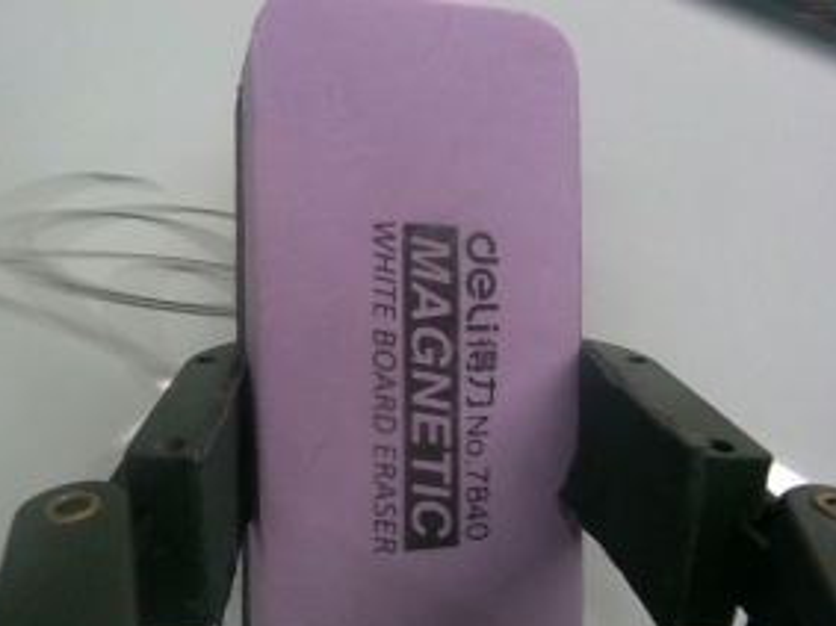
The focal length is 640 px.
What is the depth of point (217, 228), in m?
0.155
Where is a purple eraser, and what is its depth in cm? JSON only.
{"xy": [412, 98], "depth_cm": 8.5}
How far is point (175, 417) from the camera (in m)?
0.075
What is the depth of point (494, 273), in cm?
8.7
